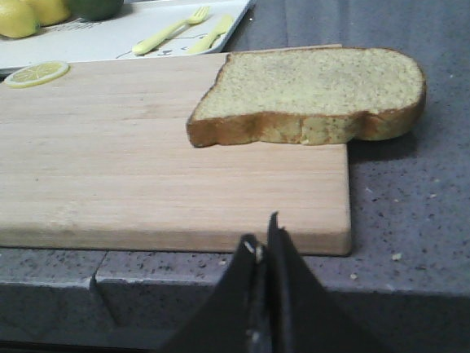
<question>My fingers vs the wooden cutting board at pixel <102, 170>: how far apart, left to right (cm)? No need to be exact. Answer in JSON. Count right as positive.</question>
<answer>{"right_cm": -10}</answer>
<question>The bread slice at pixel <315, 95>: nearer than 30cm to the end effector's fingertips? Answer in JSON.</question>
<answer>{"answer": true}</answer>
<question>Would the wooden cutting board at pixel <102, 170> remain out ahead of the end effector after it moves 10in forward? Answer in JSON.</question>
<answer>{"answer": false}</answer>
